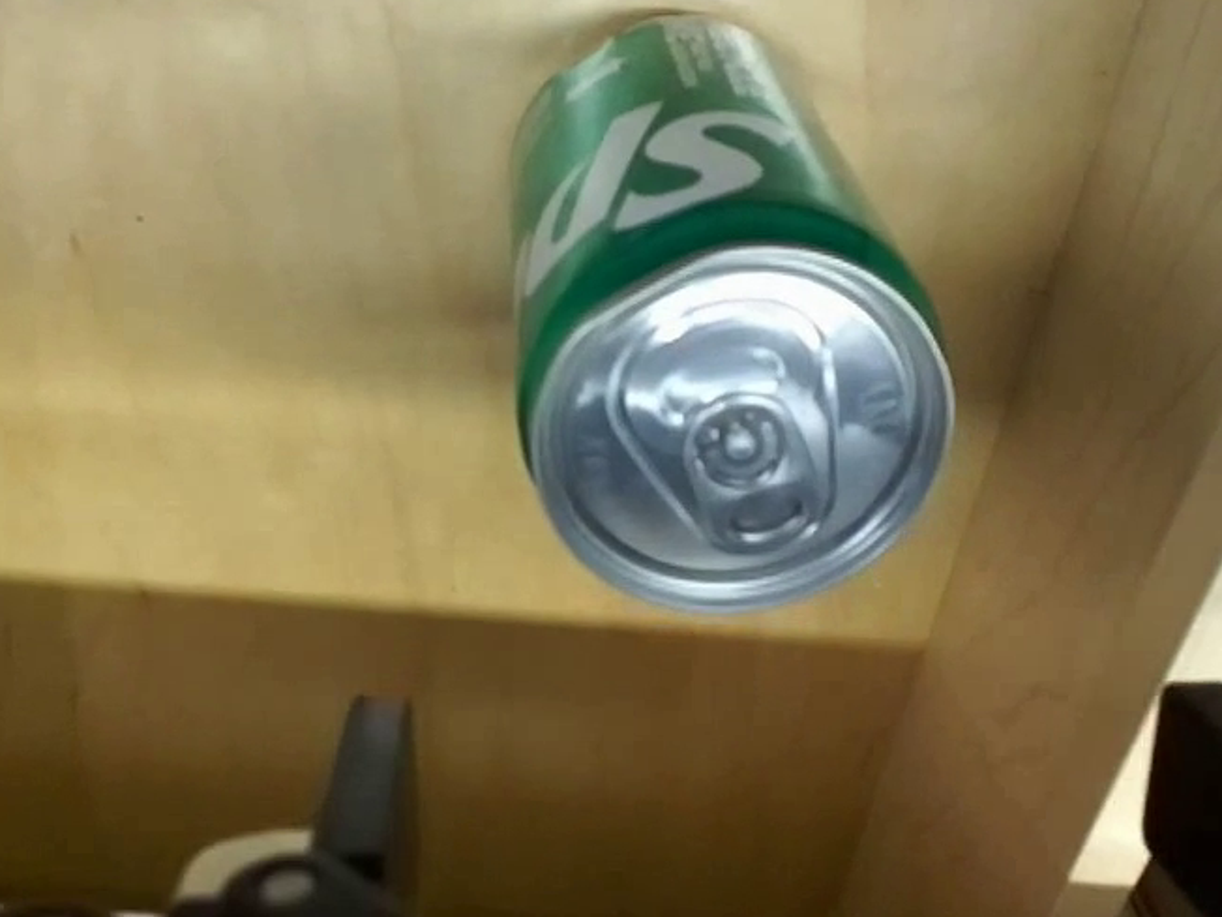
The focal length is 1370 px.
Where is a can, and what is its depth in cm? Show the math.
Position in the image: (701, 248)
Edges: (520, 439), (872, 217)
Size in pixels = sqrt((872 - 520)^2 + (439 - 217)^2) = 416 px
Actual size ≈ 5.2 cm
Distance from the camera = focal length * actual size / size in pixels = 1370 * 5.2 / 416 = 17.1 cm
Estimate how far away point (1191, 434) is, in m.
0.216
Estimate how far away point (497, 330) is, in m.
0.280
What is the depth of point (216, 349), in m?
0.283
